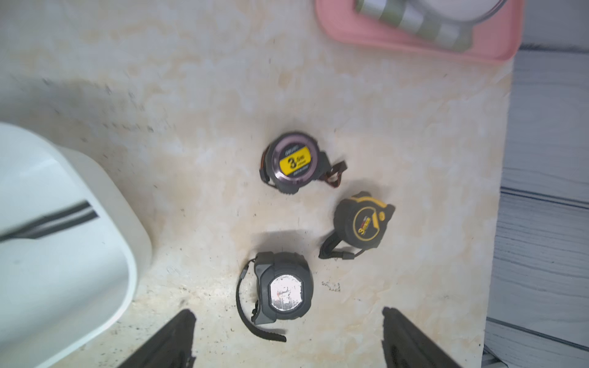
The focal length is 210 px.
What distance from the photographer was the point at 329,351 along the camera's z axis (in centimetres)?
28.8

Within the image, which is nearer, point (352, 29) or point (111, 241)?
point (111, 241)

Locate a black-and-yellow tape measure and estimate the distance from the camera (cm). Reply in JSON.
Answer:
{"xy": [363, 220], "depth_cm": 24.0}

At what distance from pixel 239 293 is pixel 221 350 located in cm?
7.1

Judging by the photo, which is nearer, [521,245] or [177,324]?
[177,324]

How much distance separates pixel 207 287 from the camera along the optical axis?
0.242 meters

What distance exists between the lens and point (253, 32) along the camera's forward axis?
0.225 meters

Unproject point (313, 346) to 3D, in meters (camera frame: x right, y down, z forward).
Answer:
(0.031, 0.191, 0.281)

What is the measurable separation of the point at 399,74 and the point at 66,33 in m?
0.356

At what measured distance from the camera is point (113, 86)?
0.664ft

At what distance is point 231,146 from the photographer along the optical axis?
232 mm

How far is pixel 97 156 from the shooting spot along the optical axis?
0.205 meters

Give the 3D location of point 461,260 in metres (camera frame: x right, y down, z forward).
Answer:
(0.270, 0.095, 0.325)

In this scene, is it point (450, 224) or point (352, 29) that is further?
point (450, 224)

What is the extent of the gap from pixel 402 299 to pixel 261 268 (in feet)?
0.744

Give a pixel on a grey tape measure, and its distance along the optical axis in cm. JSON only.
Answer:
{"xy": [284, 288], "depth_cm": 21.8}

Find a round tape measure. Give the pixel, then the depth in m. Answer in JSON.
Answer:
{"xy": [291, 162], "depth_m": 0.210}

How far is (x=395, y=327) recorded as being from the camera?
0.261ft

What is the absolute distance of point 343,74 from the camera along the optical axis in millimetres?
251

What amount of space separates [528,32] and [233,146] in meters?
0.483
